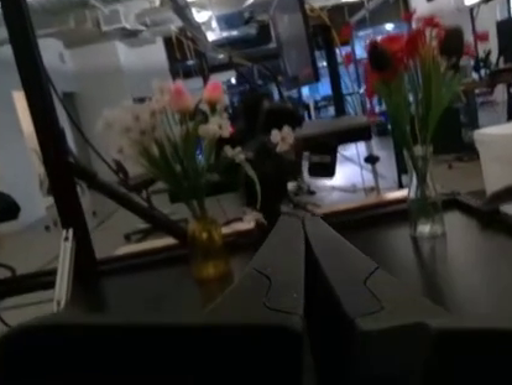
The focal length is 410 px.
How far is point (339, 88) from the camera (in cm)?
167.7
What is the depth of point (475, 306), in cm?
44.4
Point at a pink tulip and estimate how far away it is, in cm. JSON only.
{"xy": [182, 104], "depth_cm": 54.9}
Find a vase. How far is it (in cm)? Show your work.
Pixel: (209, 261)
Opposite edges: (190, 251), (224, 246)
Size in the image = √((224 - 190)² + (251 - 246)²) = 34 px
Actual size ≈ 5.8 cm
Depth = focal length · actual size / size in the image = 410 · 5.8 / 34 = 69.9 cm
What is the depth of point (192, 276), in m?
0.687
